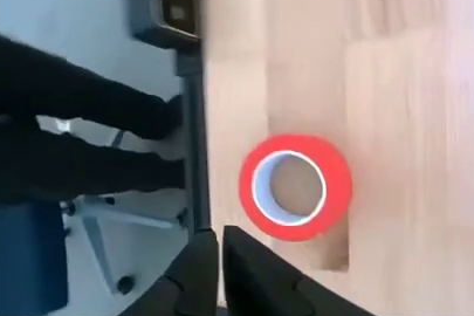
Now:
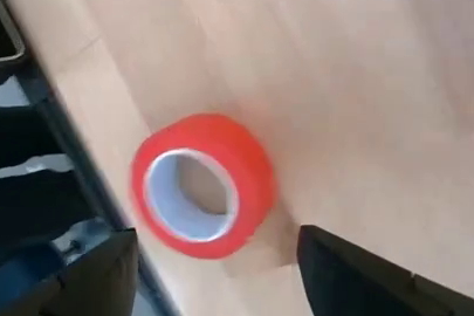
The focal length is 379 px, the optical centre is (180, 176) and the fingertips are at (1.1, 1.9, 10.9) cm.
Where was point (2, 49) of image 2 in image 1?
[187, 26]
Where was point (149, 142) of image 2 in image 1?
[274, 139]
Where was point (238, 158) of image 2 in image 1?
[334, 177]
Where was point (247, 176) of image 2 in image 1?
[335, 192]
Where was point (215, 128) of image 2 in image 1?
[325, 150]
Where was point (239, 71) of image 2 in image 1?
[360, 120]
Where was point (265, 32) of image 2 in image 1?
[393, 103]
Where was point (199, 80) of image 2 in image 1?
[326, 113]
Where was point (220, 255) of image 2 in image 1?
[284, 238]
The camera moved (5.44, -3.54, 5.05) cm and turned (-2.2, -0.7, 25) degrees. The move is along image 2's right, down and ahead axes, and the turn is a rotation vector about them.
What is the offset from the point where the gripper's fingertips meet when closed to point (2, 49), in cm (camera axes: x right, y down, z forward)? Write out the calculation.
In image 1: (187, 26)
Lens distortion: small
With the camera's turn undone = (187, 26) rotated by (2.2, 0.7, -25) degrees = (123, 20)
Disparity in x = 123 - 2 = 121 px
Pixels from centre = 123 - 180 = -57 px
Depth = (focal length × move right - pixels from centre × move ahead) / disparity = (379 × 5.44 - (-57) × 5.05) / 121 = (2061.76 - (-287.85)) / 121 = 2349.61 / 121 = 19.4 cm
Right of the camera = (x - centre x) × depth / focal length = (2 - 180) × 19.4 / 379 = -9.1 cm
Down from the camera = (y - centre y) × depth / focal length = (49 - 176) × 19.4 / 379 = -6.5 cm
From the fingertips = (right, down, depth) - fingertips = (-9.1, -6.5, 19.4) - (1.1, 1.9, 10.9) = (-10.2, -8.4, 8.5) cm
Would the fingertips close on that exact spot? no
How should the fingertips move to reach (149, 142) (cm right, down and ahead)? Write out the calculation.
In image 1: (274, 139)
Lens distortion: small
With the camera's turn undone = (274, 139) rotated by (2.2, 0.7, -25) degrees = (252, 87)
Disparity in x = 252 - 149 = 103 px
Pixels from centre = 252 - 180 = 72 px
Depth = (focal length × move right - pixels from centre × move ahead) / disparity = (379 × 5.44 - 72 × 5.05) / 103 = (2061.76 - 363.6) / 103 = 1698.16 / 103 = 16.5 cm
Right of the camera = (x - centre x) × depth / focal length = (149 - 180) × 16.5 / 379 = -1.3 cm
Down from the camera = (y - centre y) × depth / focal length = (142 - 176) × 16.5 / 379 = -1.5 cm
From the fingertips = (right, down, depth) - fingertips = (-1.3, -1.5, 16.5) - (1.1, 1.9, 10.9) = (-2.4, -3.4, 5.6) cm
Would the fingertips close on that exact spot? no
